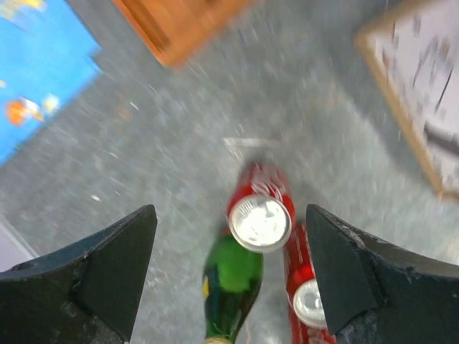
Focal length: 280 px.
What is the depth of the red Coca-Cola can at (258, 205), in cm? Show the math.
Actual size ~ 6.1 cm
Endpoints: (233, 195), (295, 220)
Size in the image = sqrt((295 - 233)**2 + (220 - 195)**2) = 67 px
Distance from the camera = focal length * actual size / size in the image = 280 * 6.1 / 67 = 25.5 cm
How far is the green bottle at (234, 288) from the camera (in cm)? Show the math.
Actual size ~ 5.7 cm
Endpoints: (203, 285), (258, 291)
Size in the image = sqrt((258 - 203)**2 + (291 - 285)**2) = 55 px
Distance from the camera = focal length * actual size / size in the image = 280 * 5.7 / 55 = 29.0 cm
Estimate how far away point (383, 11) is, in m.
0.295
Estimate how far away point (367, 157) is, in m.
0.335
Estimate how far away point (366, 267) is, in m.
0.080
